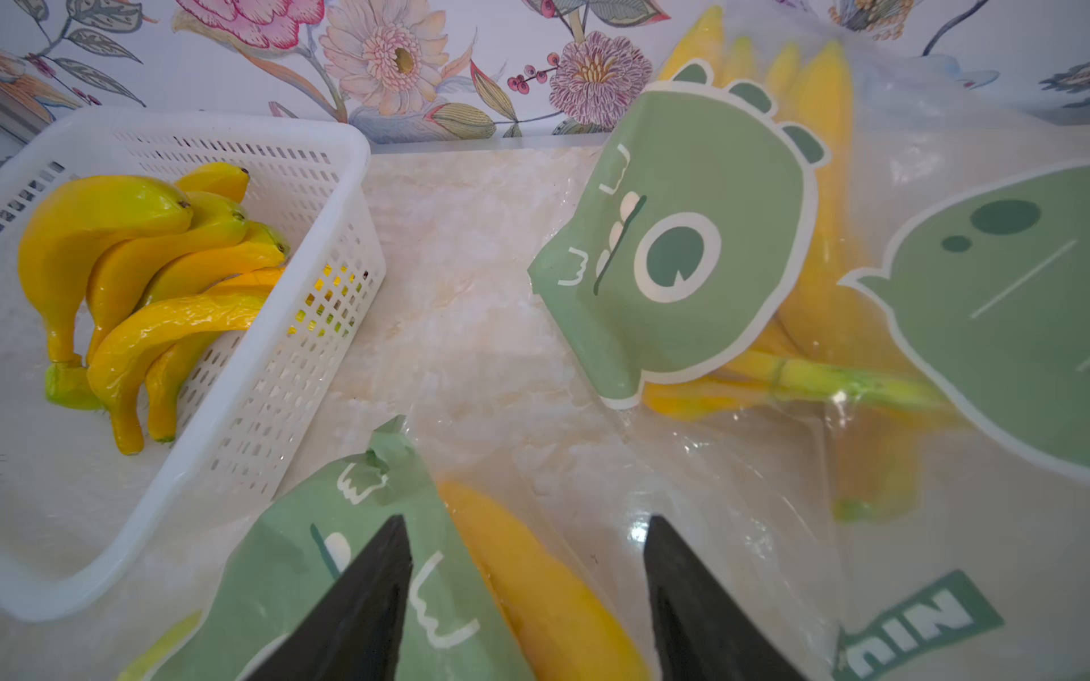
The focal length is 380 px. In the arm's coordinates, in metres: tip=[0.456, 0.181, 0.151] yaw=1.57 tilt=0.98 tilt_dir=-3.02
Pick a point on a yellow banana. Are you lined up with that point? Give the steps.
Yellow banana: pixel (217, 178)
Going straight down, the gripper lands at: (578, 547)
Error right in the picture ≈ -0.255 m
Error up in the picture ≈ 0.226 m
Picture right, in the arm's axes = (cos(yaw), sin(yaw)) = (cos(1.57), sin(1.57)) = (0.001, 1.000)
Picture up, in the arm's axes = (-sin(yaw), cos(yaw)) = (-1.000, 0.001)
Move = error right * picture right + error up * picture up = -0.255 * (0.001, 1.000) + 0.226 * (-1.000, 0.001) = (-0.226, -0.255) m
New position = tip + move = (0.456, 0.181) + (-0.226, -0.255) = (0.230, -0.074) m
Length of the move = sqrt((-0.226)^2 + (-0.255)^2) = 0.341 m
Lined up (within 0.02 m)? 0.341 >= 0.02, so no
